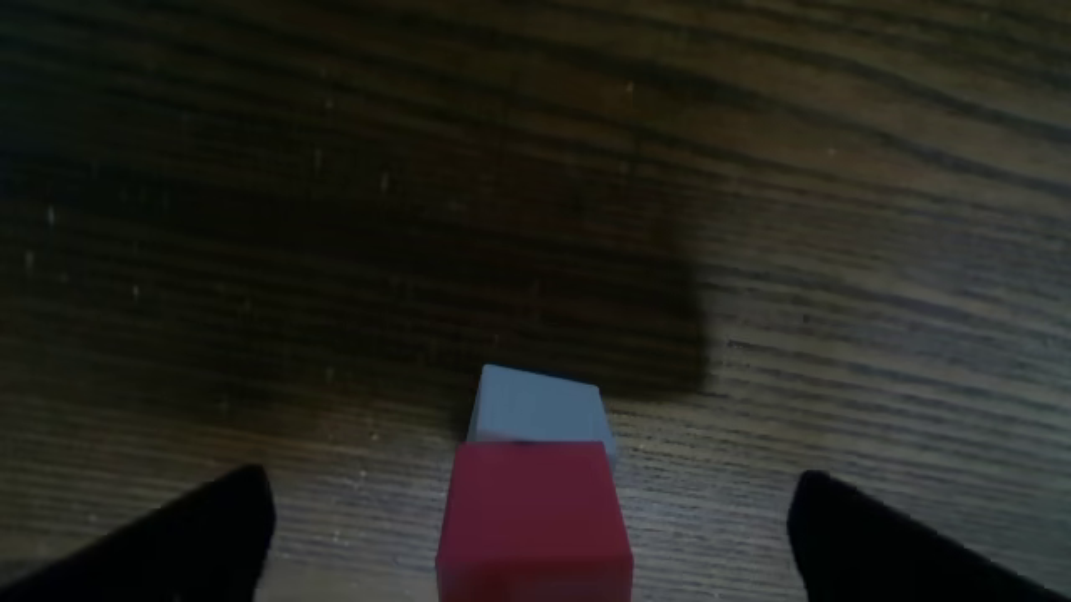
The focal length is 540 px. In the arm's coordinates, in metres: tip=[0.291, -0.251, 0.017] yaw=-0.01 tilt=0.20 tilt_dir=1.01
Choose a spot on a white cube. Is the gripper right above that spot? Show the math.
White cube: at (536, 407)
Going straight down, the gripper lands at: (520, 425)
Offset right in the picture ≈ 0.003 m
Offset up in the picture ≈ 0.012 m
Picture right, in the arm's axes = (cos(yaw), sin(yaw)) = (cos(-0.01), sin(-0.01)) = (1.000, -0.010)
Picture up, in the arm's axes = (-sin(yaw), cos(yaw)) = (0.010, 1.000)
Move = offset right · picture right + offset up · picture up = 0.003 · (1.000, -0.010) + 0.012 · (0.010, 1.000) = (0.003, 0.012) m
Target = tip + move = (0.291, -0.251) + (0.003, 0.012) = (0.294, -0.239) m
Distance to move = √(0.003² + 0.012²) = 0.012 m
Lined up (within 0.02 m)? 0.012 < 0.02, so yes
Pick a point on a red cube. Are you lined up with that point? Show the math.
Red cube: at (536, 522)
Going straight down, the gripper lands at: (520, 425)
Offset right in the picture ≈ 0.001 m
Offset up in the picture ≈ 0.011 m, ignoring height (the point only appears below the landing spot because of the viewpoint)
Picture right, in the arm's axes = (cos(yaw), sin(yaw)) = (cos(-0.01), sin(-0.01)) = (1.000, -0.010)
Picture up, in the arm's axes = (-sin(yaw), cos(yaw)) = (0.010, 1.000)
Move = offset right · picture right + offset up · picture up = 0.001 · (1.000, -0.010) + 0.011 · (0.010, 1.000) = (0.001, 0.011) m
Target = tip + move = (0.291, -0.251) + (0.001, 0.011) = (0.292, -0.240) m
Distance to move = √(0.001² + 0.011²) = 0.011 m
Lined up (within 0.02 m)? 0.011 < 0.02, so yes
